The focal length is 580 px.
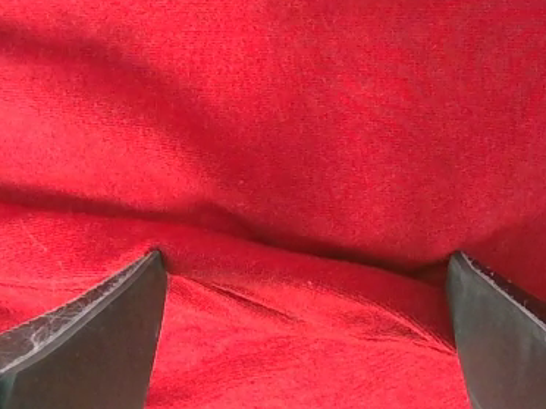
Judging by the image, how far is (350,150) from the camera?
138 millimetres

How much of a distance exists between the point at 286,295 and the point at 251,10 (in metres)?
0.071

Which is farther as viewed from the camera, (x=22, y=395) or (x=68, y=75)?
(x=68, y=75)

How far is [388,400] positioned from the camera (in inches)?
6.75

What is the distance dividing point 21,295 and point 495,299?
147mm

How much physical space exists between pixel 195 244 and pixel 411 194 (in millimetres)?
58

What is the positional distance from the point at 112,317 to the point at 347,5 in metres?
0.082

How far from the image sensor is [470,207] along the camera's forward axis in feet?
0.440

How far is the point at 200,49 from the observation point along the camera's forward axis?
0.453ft

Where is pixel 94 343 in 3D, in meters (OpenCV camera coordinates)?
(-0.031, 0.025, 0.104)

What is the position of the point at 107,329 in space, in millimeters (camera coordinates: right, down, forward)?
(-31, 23, 111)

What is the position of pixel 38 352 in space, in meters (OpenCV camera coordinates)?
(-0.035, 0.022, 0.088)

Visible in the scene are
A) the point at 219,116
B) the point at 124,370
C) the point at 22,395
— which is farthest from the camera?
the point at 219,116

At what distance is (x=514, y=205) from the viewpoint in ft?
0.431

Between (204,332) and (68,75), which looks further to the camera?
(204,332)

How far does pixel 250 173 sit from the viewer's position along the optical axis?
147mm

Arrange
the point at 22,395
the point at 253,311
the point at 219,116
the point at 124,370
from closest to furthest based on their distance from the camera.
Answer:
the point at 22,395 → the point at 124,370 → the point at 219,116 → the point at 253,311

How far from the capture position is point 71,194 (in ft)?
0.546

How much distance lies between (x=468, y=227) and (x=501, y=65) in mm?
39

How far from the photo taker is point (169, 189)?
6.04 inches

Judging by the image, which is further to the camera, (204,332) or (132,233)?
(204,332)

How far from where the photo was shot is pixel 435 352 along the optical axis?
6.16 inches

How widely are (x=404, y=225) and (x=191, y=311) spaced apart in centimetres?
7.1
